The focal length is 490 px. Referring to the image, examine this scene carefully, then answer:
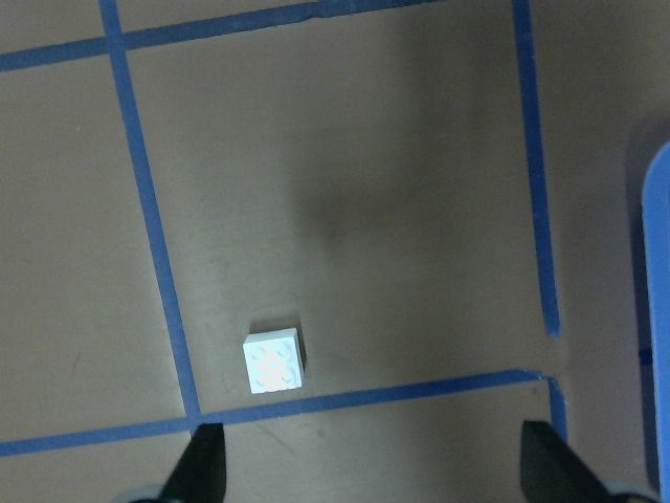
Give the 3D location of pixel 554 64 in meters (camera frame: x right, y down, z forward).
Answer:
(0.129, -0.113, 0.290)

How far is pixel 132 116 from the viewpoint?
29.5 cm

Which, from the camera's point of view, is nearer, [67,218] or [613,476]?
[67,218]

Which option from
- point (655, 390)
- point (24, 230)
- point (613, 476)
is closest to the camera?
point (655, 390)

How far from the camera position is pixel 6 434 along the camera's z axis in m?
0.326

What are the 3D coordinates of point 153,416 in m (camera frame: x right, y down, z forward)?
(-0.123, 0.109, 0.325)

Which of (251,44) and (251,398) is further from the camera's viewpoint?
(251,398)

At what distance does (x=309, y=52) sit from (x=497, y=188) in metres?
0.141

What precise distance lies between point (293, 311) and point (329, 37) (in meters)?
0.170

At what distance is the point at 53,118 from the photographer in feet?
0.969

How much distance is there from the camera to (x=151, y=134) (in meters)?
0.297

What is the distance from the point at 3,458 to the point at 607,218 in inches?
16.88

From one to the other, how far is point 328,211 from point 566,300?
163 mm

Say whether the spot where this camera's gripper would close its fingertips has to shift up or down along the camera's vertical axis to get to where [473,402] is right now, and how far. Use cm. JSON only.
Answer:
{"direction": "down", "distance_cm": 4.2}

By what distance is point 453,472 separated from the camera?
0.330m

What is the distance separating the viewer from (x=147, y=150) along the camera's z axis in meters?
0.298

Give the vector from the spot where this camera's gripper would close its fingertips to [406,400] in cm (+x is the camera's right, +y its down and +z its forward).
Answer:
(3.3, 4.0, 16.3)

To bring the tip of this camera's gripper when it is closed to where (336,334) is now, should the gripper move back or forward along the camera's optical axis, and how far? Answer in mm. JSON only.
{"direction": "forward", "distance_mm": 157}

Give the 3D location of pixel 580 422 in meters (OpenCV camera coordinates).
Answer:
(0.162, 0.113, 0.323)

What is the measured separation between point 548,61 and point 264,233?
0.658 feet

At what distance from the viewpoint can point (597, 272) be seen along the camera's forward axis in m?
0.308

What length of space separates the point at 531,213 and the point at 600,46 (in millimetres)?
105

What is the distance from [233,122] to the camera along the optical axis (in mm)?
296

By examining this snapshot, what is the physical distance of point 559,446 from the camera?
0.414 feet

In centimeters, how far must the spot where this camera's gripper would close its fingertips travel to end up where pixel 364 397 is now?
16.7

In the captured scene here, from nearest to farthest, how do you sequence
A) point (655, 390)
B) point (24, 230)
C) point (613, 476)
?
point (655, 390) < point (24, 230) < point (613, 476)

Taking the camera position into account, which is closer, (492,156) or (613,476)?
(492,156)
